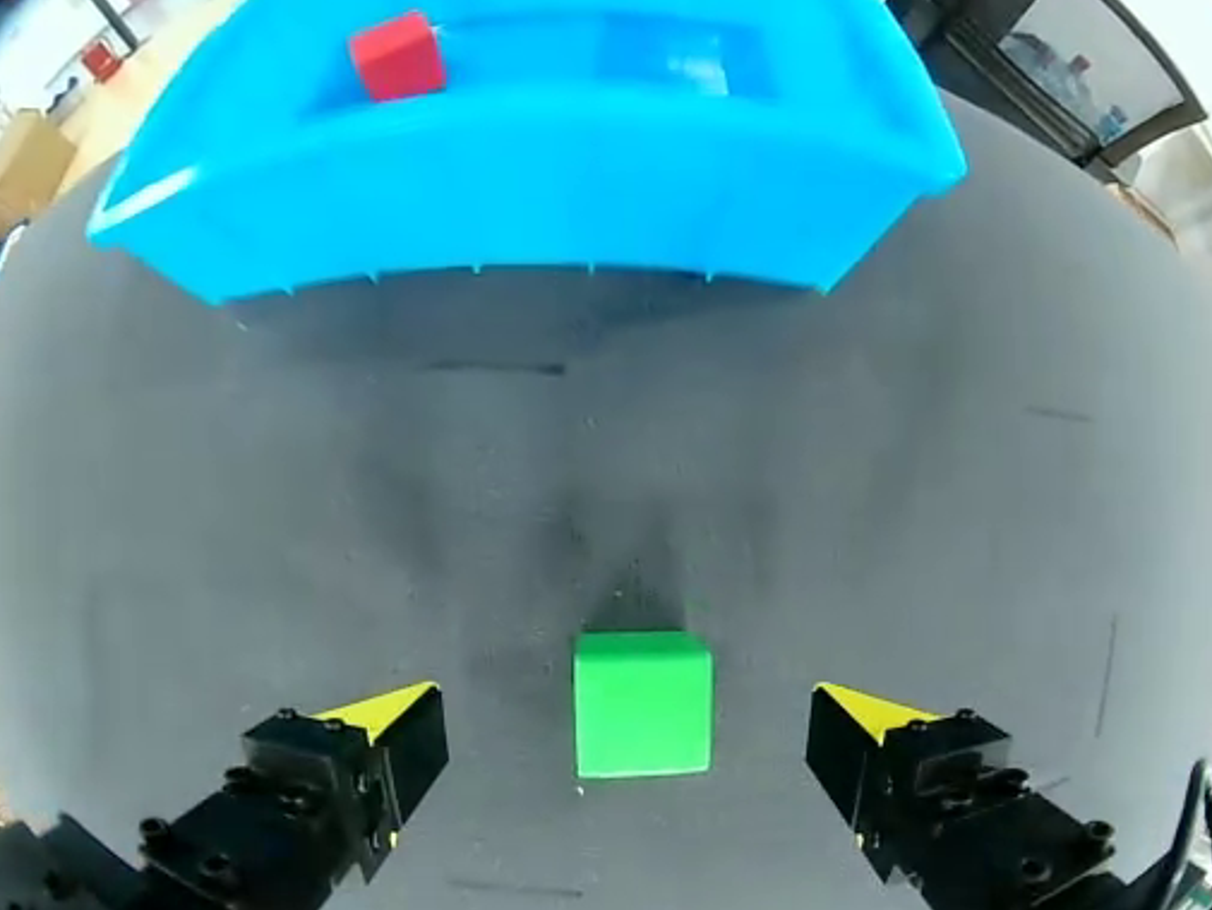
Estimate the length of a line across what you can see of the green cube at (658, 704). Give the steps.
Real size ≈ 2.9 cm
Opposite edges: (572, 704), (714, 704)
Size in pixels = 714 - 572 = 142 px
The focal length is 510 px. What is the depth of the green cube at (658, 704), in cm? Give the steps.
Distance from the camera = focal length · real size / size in pixels = 510 · 2.9 / 142 = 10.4 cm
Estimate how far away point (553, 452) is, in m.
0.13
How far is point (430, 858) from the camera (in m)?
0.12
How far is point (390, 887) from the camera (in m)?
0.12
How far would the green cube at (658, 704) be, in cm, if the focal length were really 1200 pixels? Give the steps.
Distance from the camera = focal length · real size / size in pixels = 1200 · 2.9 / 142 = 24.5 cm
